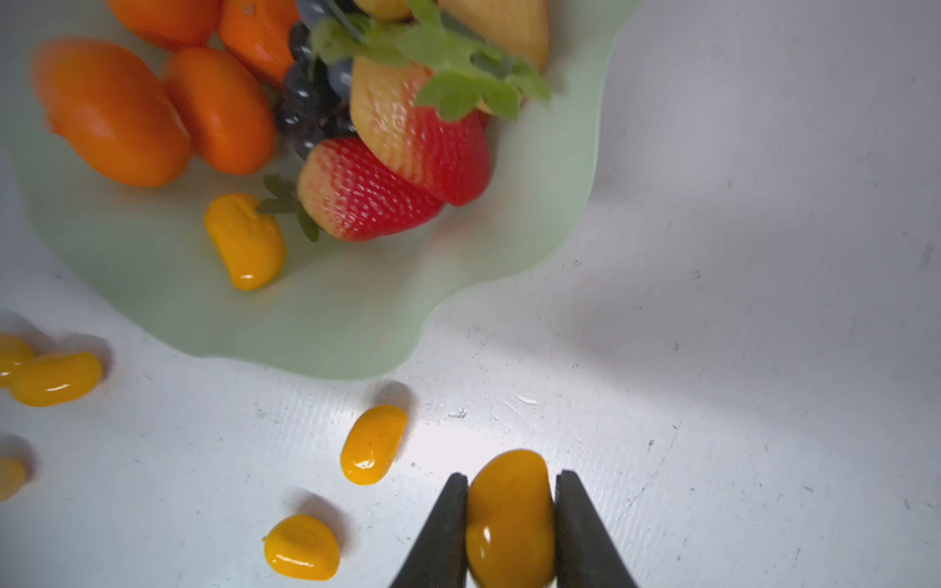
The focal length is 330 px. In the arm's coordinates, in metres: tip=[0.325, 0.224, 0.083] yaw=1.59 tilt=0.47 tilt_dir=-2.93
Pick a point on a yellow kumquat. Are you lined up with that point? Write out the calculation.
Yellow kumquat: at (509, 525)
Going straight down, the gripper lands at: (496, 489)
Gap right in the image ≈ 0.003 m
Gap up in the image ≈ 0.002 m
Image right, in the arm's axes = (cos(yaw), sin(yaw)) = (cos(1.59), sin(1.59)) = (-0.019, 1.000)
Image up, in the arm's axes = (-sin(yaw), cos(yaw)) = (-1.000, -0.019)
Move = gap right * image right + gap up * image up = 0.003 * (-0.019, 1.000) + 0.002 * (-1.000, -0.019) = (-0.002, 0.003) m
Target = tip + move = (0.325, 0.224) + (-0.002, 0.003) = (0.323, 0.227) m
Distance to move = sqrt((-0.002)^2 + 0.003^2) = 0.004 m
Lined up (within 0.02 m)? 0.004 < 0.02, so yes
